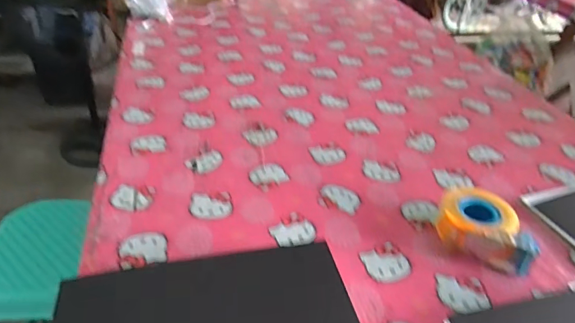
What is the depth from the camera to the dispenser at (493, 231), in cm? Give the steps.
Edges: (439, 203), (539, 253)
True span across the view ~ 19.8 cm
Apparent span = sqrt((539 - 439)**2 + (253 - 203)**2) = 112 px
Focal length ~ 430 px
Distance from the camera = focal length * true span / apparent span = 430 * 19.8 / 112 = 76.0 cm
